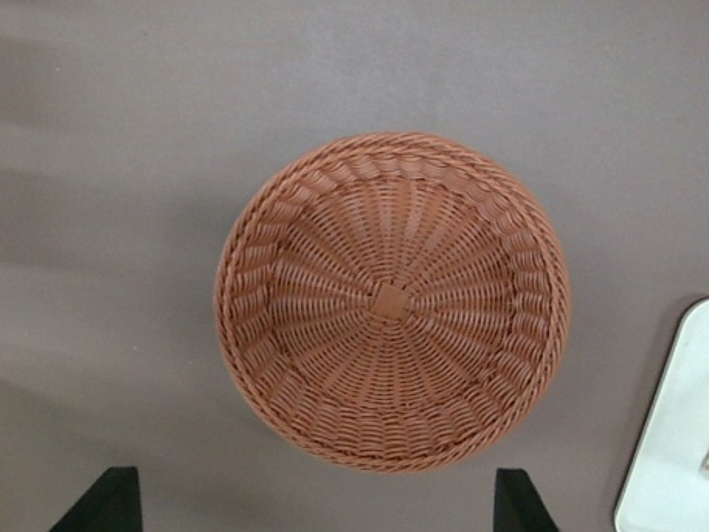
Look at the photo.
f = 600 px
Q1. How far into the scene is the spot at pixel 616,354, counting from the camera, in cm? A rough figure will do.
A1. Somewhere near 55 cm.

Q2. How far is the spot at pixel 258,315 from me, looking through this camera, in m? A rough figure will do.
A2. 0.54 m or so.

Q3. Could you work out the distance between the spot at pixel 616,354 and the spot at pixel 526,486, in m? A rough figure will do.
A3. About 0.47 m, straight-line.

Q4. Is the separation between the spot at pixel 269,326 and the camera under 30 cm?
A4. no

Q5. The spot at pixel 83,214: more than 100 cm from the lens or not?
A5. no

